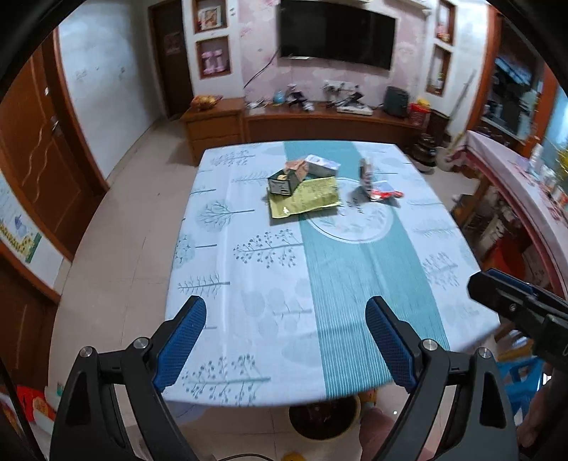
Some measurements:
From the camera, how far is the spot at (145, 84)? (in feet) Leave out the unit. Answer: 6.5
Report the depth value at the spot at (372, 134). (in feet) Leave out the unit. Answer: 5.7
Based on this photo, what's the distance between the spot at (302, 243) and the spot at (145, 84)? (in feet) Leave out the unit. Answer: 10.8
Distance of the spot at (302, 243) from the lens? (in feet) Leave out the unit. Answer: 1.3
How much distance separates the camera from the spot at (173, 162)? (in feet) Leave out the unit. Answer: 5.9
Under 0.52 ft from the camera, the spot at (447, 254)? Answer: no
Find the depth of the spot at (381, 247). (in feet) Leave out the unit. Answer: 1.3
